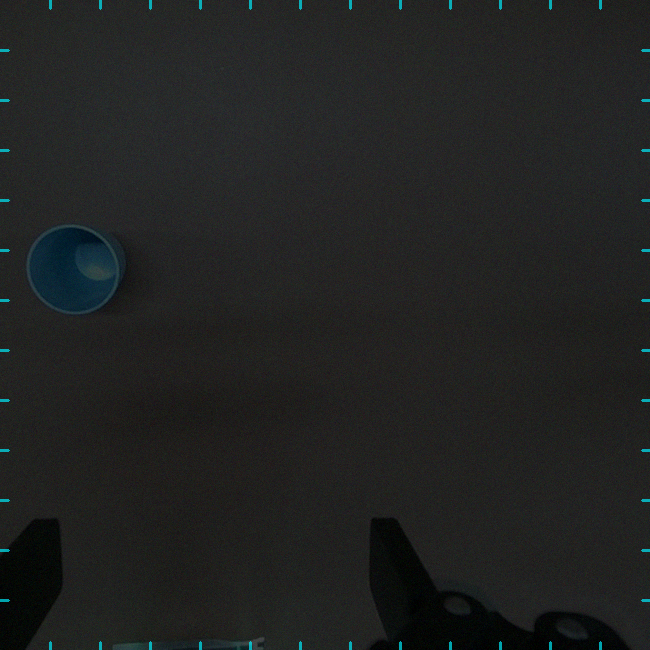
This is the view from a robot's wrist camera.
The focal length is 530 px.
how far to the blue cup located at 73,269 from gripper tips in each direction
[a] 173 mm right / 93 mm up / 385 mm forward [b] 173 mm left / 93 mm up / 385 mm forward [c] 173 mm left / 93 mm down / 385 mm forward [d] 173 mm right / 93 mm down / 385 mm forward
b

